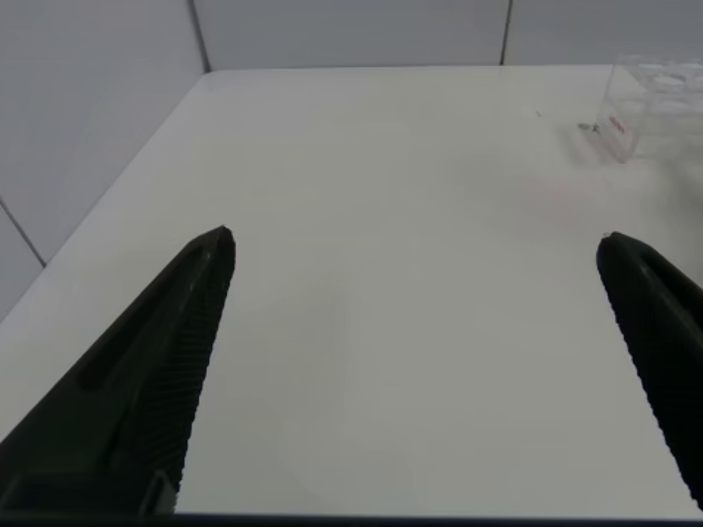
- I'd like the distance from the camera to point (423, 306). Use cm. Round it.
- About 31 centimetres from the camera.
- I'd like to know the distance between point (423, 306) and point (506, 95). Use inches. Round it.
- Roughly 14 inches.
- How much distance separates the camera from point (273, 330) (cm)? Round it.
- Close to 30 centimetres.
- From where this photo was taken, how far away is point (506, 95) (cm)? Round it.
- It's roughly 54 centimetres from the lens.
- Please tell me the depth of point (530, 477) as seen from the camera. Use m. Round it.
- It's roughly 0.23 metres from the lens.
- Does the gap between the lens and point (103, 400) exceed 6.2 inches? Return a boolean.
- false
